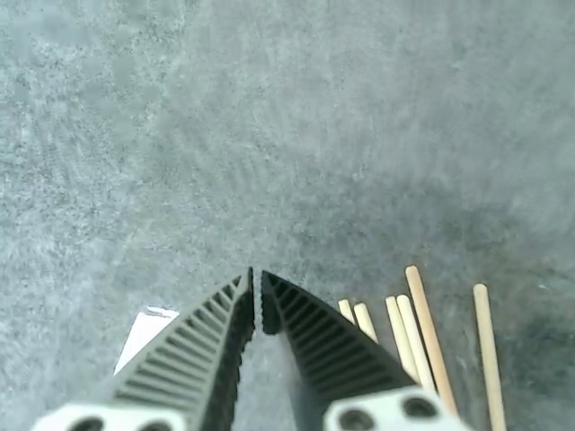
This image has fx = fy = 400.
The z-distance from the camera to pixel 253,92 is 0.196 meters.
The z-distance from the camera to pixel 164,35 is 0.199 meters.
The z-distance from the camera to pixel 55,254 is 0.194 meters.
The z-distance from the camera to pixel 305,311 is 0.110 meters.
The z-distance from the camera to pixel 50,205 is 0.196 meters.
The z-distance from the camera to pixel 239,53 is 0.198 meters.
